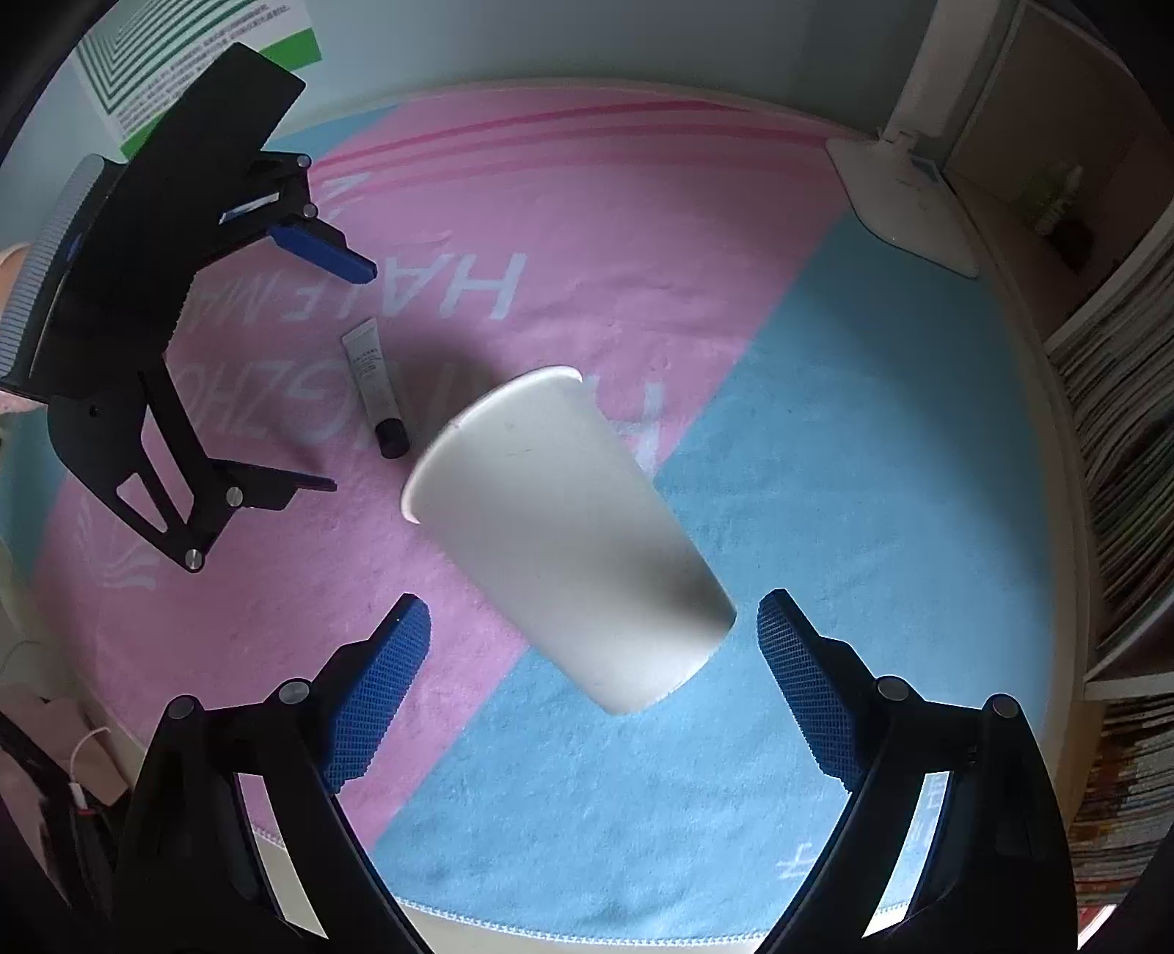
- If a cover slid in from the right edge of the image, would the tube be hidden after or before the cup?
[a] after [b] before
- a
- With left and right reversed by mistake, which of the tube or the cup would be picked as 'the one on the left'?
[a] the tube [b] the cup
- b
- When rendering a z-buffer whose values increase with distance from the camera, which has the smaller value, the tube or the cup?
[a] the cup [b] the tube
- a
